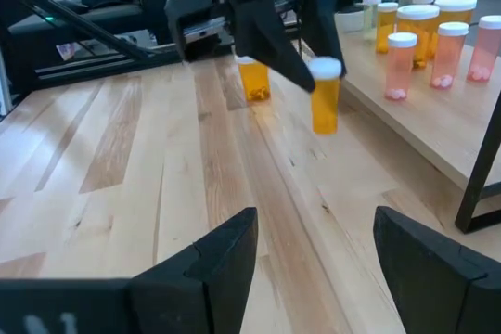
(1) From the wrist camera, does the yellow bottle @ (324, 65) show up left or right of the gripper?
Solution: right
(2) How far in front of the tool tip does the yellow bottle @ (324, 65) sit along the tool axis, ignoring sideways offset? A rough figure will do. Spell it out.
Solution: fifteen centimetres
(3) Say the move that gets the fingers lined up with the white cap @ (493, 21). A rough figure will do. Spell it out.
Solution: right: nineteen centimetres and up: nine centimetres
